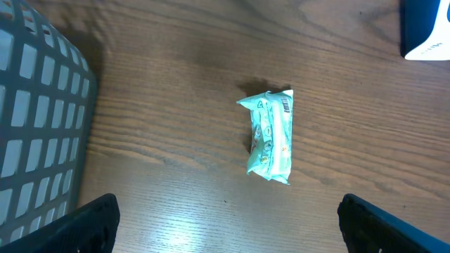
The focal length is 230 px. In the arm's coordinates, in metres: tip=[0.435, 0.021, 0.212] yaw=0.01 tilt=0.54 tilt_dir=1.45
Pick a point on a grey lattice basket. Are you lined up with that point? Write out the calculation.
Grey lattice basket: at (35, 140)
Where the gripper would land: (213, 164)
Gap right in the picture ≈ -0.148 m
Gap up in the picture ≈ 0.028 m
Picture right, in the arm's axes = (cos(yaw), sin(yaw)) = (cos(0.01), sin(0.01)) = (1.000, 0.010)
Picture up, in the arm's axes = (-sin(yaw), cos(yaw)) = (-0.010, 1.000)
Move = gap right * picture right + gap up * picture up = -0.148 * (1.000, 0.010) + 0.028 * (-0.010, 1.000) = (-0.148, 0.027) m
Target = tip + move = (0.435, 0.021) + (-0.148, 0.027) = (0.287, 0.048) m
Distance to move = sqrt((-0.148)^2 + 0.027^2) = 0.150 m
Lined up (within 0.02 m)? 0.150 >= 0.02, so no
